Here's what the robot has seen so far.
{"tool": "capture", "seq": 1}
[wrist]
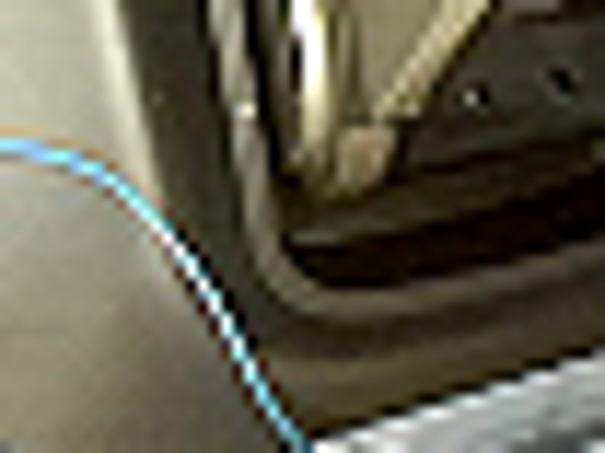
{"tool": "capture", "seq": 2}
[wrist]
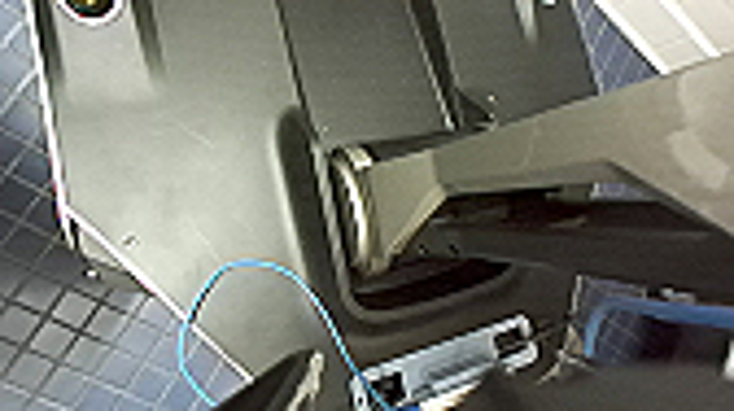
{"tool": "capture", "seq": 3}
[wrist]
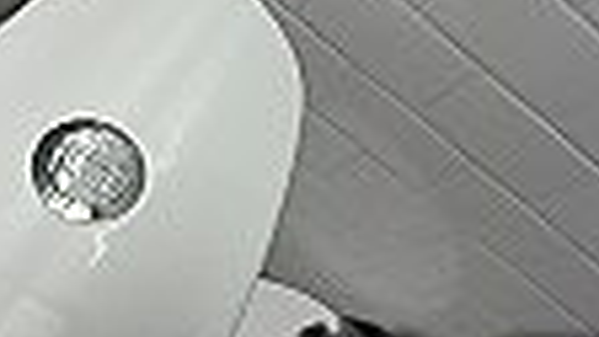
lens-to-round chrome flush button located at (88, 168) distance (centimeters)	23
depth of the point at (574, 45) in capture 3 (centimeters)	40
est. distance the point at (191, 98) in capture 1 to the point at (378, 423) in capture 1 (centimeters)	14
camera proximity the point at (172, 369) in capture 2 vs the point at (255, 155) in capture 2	point at (255, 155) in capture 2
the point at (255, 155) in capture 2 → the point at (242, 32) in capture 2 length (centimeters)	13
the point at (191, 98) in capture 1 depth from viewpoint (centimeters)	36
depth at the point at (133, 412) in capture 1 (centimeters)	38
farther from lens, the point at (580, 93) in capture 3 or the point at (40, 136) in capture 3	point at (580, 93) in capture 3
